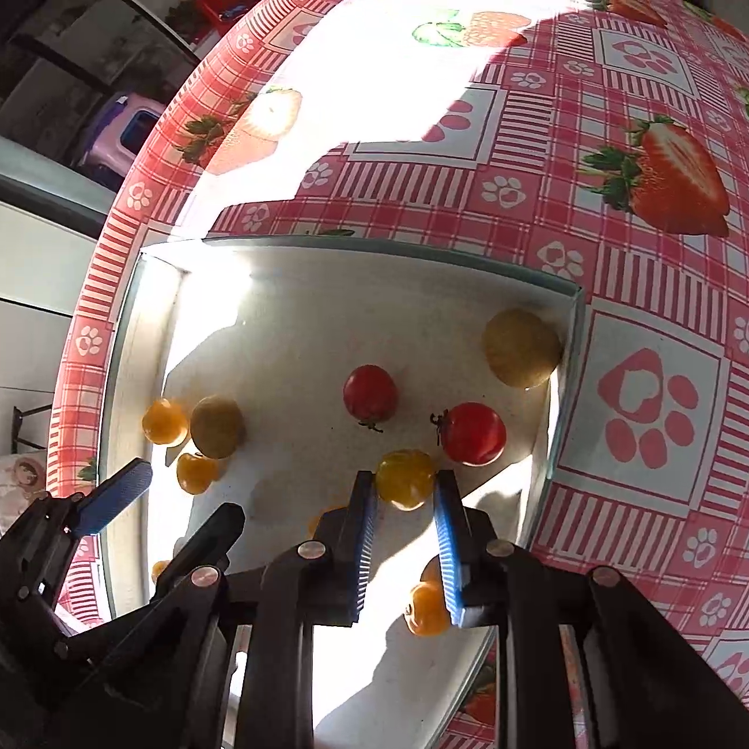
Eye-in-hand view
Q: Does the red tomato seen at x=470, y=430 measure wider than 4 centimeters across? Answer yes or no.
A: no
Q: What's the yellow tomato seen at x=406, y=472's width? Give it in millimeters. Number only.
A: 19
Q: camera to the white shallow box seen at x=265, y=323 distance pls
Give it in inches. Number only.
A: 6.1
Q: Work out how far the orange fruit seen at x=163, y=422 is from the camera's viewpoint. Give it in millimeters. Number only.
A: 147
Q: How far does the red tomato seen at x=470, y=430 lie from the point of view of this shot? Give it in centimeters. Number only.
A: 11.3
